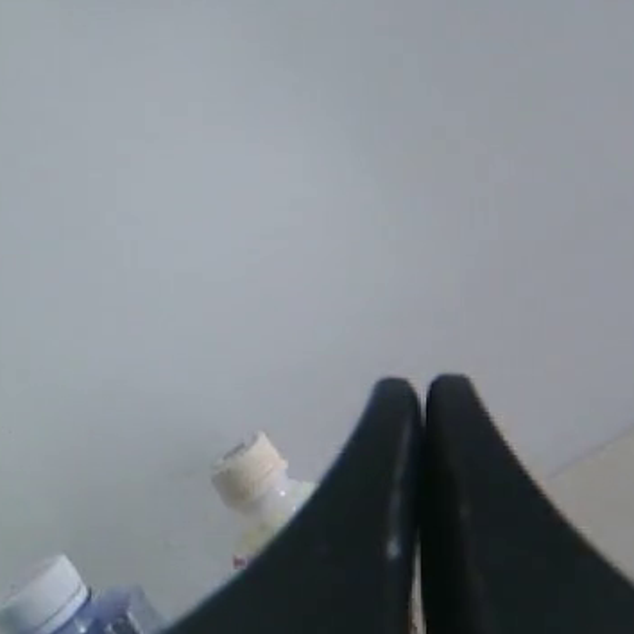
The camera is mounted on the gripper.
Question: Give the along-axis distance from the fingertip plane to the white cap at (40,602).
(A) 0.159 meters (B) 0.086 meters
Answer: (A) 0.159 meters

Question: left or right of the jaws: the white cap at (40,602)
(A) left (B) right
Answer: (A) left

